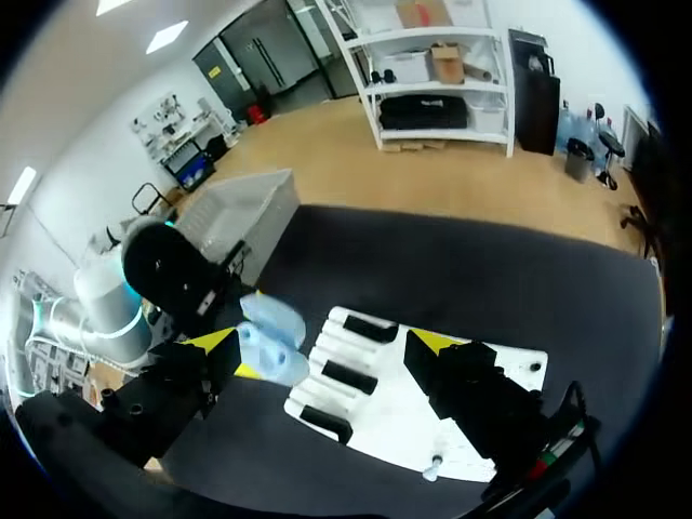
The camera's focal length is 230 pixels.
Between the surface at (247, 112) and the surface at (341, 440), the one that lies farther from the camera is the surface at (247, 112).
Of the surface at (211, 95) and the surface at (357, 241), the more remote from the camera is the surface at (211, 95).
The surface at (311, 198) lies at roughly one hundred seventy-seven centimetres from the camera.
The camera depth at the surface at (491, 274) is twenty-five centimetres.
From the surface at (311, 198) to the surface at (211, 95) it is three hundred eighty-nine centimetres.
The picture puts the surface at (195, 135) at a depth of three hundred seventeen centimetres.
